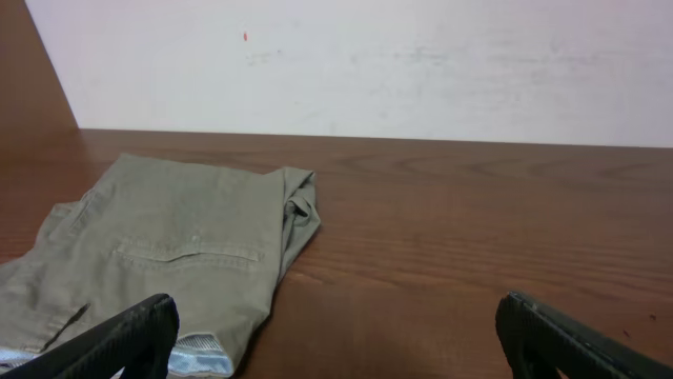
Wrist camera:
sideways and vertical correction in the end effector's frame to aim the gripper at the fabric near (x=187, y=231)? Go 150 mm left and 112 mm down.
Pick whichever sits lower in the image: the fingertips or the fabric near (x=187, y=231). The fingertips are lower in the image.
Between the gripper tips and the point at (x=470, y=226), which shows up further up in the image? The point at (x=470, y=226) is further up in the image.
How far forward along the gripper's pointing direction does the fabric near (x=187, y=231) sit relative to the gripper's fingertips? Still 212 mm.
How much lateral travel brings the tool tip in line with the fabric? Looks like 150 mm left.
